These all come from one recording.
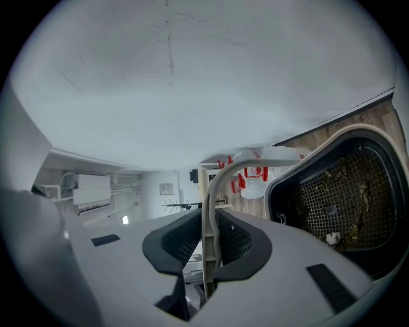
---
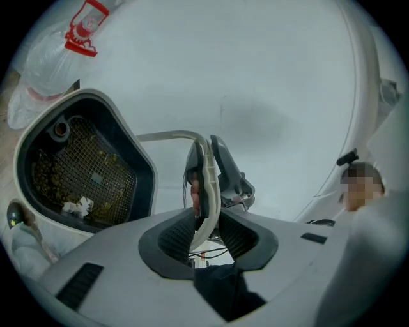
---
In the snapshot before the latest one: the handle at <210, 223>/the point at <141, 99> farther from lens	The point at <141, 99>
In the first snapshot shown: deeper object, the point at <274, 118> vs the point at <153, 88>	The point at <274, 118>
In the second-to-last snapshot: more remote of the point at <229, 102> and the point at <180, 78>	The point at <229, 102>
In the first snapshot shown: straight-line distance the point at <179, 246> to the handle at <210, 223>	3.9 cm
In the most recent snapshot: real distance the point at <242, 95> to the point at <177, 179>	45.2 cm
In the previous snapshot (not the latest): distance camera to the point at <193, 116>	34.9 cm
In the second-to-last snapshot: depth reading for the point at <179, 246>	6.0 cm
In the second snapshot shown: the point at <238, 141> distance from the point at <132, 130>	48.3 cm
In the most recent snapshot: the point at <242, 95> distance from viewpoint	30.2 cm
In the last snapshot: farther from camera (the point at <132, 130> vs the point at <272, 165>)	The point at <272, 165>
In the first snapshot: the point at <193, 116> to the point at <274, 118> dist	34.7 cm
